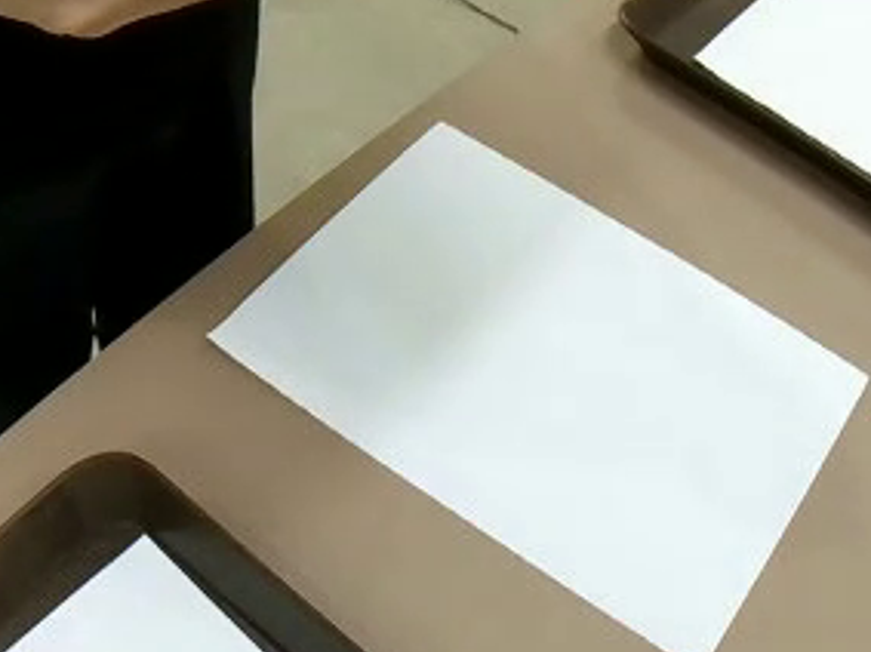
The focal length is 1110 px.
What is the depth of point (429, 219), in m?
0.619
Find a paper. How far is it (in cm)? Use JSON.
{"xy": [595, 404], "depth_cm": 57.0}
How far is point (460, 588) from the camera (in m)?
0.511
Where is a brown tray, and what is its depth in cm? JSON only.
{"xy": [672, 13], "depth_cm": 72.5}
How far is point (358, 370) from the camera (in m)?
0.564
